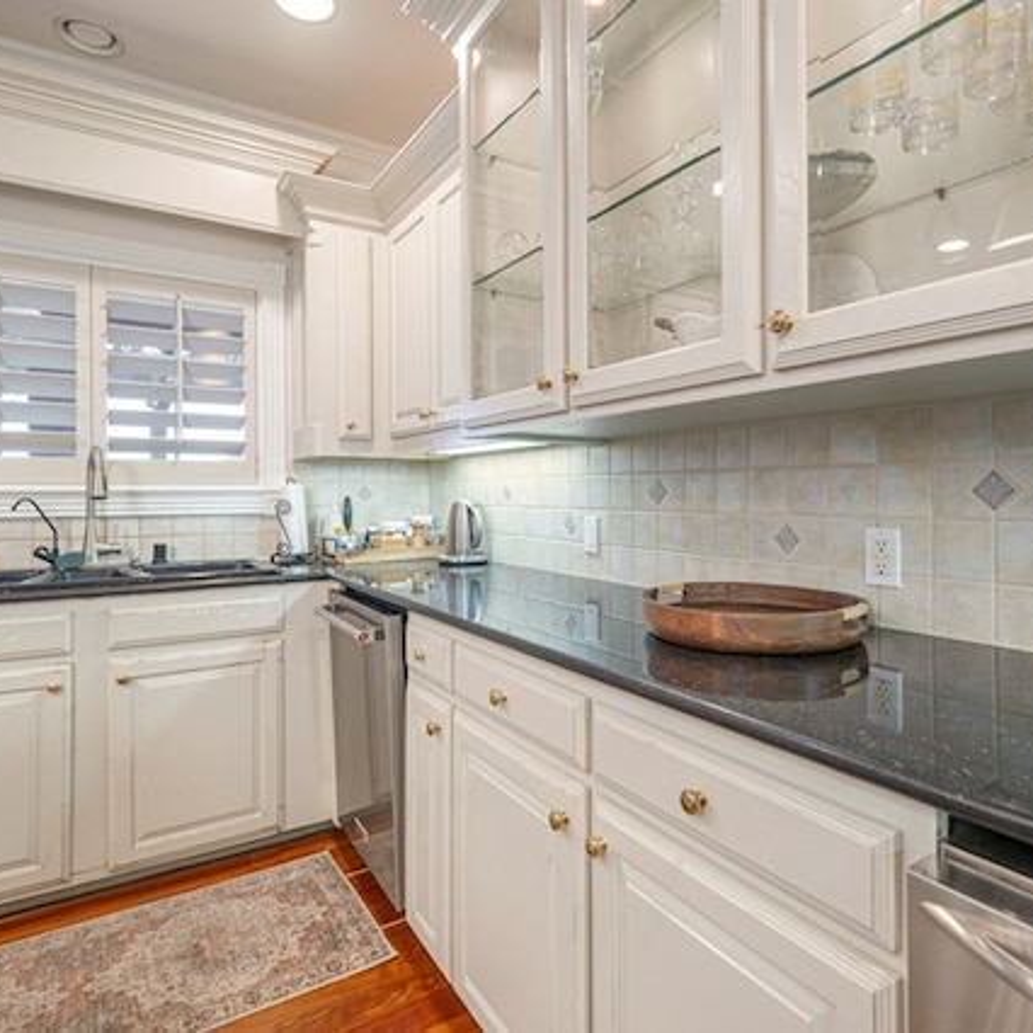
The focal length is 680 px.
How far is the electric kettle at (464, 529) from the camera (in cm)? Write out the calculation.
Opposite edges: (464, 499), (464, 566)
True size ≈ 24.2 cm
Apparent size = 566 - 499 = 67 px
Distance from the camera = focal length · true size / apparent size = 680 · 24.2 / 67 = 245.6 cm
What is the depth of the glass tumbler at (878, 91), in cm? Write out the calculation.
Opposite edges: (879, 62), (878, 134)
True size ≈ 10.9 cm
Apparent size = √((879 - 878)² + (134 - 62)²) = 72 px
Distance from the camera = focal length · true size / apparent size = 680 · 10.9 / 72 = 102.9 cm
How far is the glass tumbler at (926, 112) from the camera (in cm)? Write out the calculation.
Opposite edges: (928, 81), (928, 154)
True size ≈ 10.8 cm
Apparent size = 154 - 81 = 73 px
Distance from the camera = focal length · true size / apparent size = 680 · 10.8 / 73 = 100.6 cm
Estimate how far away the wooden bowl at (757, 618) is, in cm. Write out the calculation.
Opposite edges: (644, 617), (870, 617)
True size ≈ 36.9 cm
Apparent size = 870 - 644 = 226 px
Distance from the camera = focal length · true size / apparent size = 680 · 36.9 / 226 = 111.0 cm
